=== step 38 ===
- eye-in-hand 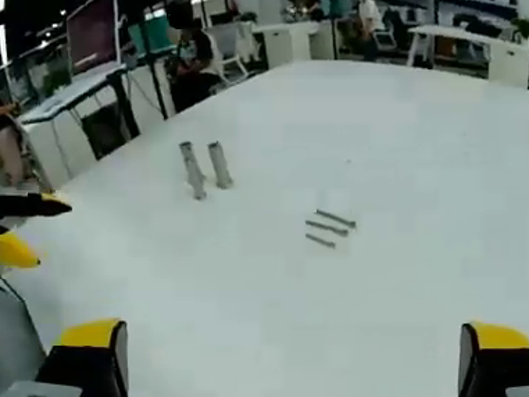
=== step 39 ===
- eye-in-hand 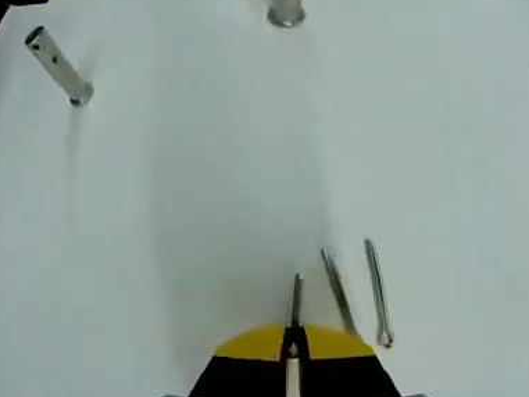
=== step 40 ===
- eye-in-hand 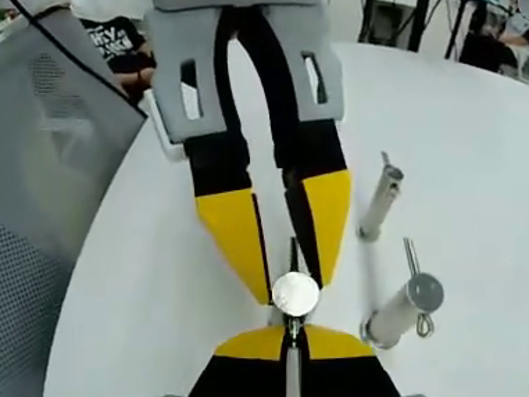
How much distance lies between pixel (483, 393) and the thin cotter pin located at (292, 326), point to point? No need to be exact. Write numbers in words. fifteen centimetres
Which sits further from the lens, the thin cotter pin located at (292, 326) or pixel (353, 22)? pixel (353, 22)
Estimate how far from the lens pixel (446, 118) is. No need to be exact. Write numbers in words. thirty-two centimetres
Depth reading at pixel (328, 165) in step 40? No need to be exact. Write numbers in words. twelve centimetres
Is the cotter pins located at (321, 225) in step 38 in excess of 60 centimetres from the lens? nope
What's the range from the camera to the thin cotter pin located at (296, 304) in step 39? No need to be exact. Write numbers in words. twelve centimetres
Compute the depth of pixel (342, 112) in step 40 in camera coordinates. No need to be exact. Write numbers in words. twelve centimetres
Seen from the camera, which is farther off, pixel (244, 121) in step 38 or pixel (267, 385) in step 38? pixel (244, 121) in step 38
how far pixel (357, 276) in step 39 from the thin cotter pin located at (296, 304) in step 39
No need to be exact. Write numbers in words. three centimetres
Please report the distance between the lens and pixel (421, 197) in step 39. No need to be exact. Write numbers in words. fourteen centimetres
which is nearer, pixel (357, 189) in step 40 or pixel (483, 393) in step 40 pixel (483, 393) in step 40
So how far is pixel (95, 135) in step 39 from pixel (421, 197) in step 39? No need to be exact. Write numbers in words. eighteen centimetres
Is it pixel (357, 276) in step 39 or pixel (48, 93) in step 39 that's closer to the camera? pixel (357, 276) in step 39
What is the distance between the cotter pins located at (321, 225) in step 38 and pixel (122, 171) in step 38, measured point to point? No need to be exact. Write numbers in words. thirty-five centimetres
